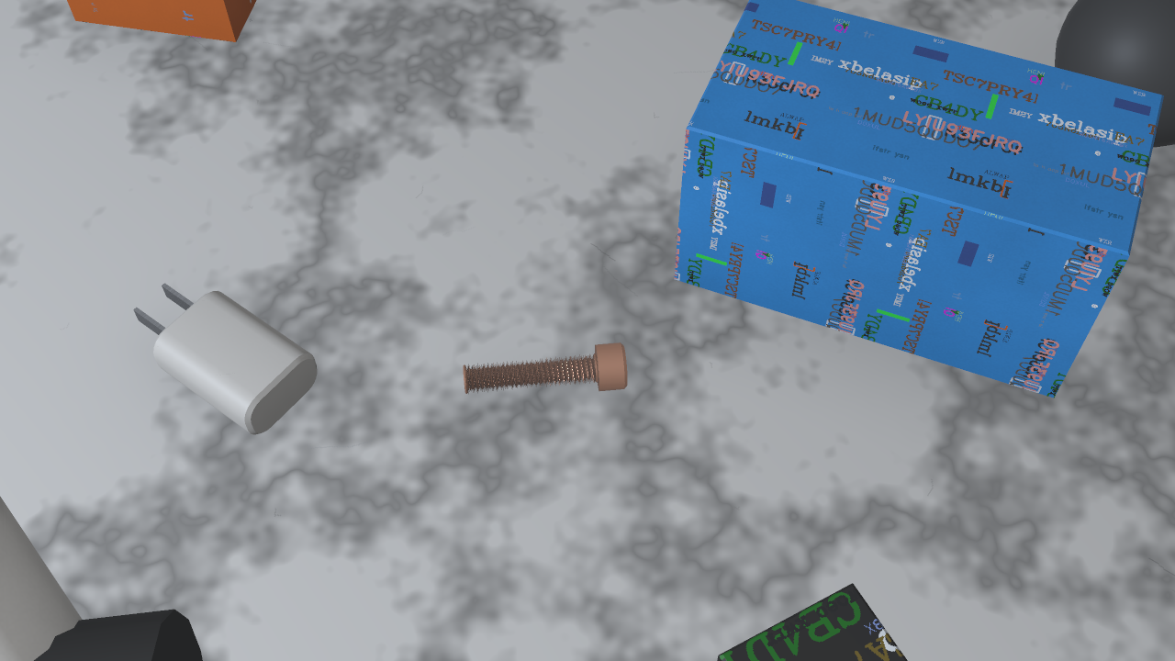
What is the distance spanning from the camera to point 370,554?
0.410 meters

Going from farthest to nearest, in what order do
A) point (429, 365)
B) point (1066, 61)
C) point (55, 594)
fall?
point (1066, 61), point (429, 365), point (55, 594)

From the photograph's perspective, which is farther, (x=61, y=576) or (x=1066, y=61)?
(x=1066, y=61)

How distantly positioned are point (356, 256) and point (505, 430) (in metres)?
0.091

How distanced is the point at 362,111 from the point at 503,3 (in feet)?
0.266

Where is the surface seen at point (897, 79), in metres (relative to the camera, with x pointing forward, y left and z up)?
(0.417, -0.097, 0.079)

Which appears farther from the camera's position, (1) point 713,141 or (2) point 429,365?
(2) point 429,365

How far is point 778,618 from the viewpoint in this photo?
1.303ft

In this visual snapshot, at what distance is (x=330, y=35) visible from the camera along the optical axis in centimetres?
54.2

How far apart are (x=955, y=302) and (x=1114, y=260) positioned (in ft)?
0.179

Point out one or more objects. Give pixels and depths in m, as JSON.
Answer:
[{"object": "box", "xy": [912, 189], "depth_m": 0.391}]

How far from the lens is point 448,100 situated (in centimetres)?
52.1

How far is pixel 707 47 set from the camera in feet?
1.762

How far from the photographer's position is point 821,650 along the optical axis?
0.975ft

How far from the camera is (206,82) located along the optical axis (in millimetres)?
527

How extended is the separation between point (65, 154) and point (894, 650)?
36.6cm

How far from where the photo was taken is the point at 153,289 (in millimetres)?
469

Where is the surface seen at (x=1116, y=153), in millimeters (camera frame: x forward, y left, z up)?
(399, -159, 53)
